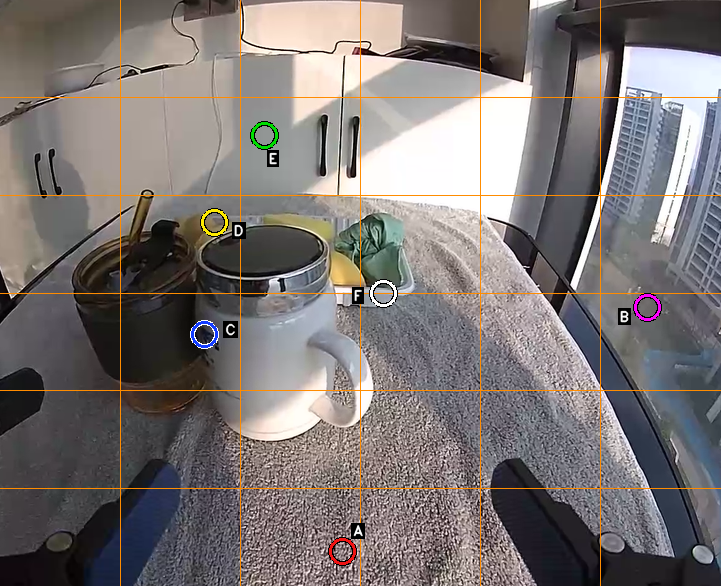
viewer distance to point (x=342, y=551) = 0.171 m
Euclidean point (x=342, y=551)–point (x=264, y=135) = 0.751 m
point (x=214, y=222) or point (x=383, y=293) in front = Point (x=383, y=293)
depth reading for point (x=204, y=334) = 0.199 m
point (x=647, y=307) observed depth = 0.662 m
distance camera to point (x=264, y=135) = 0.727 m
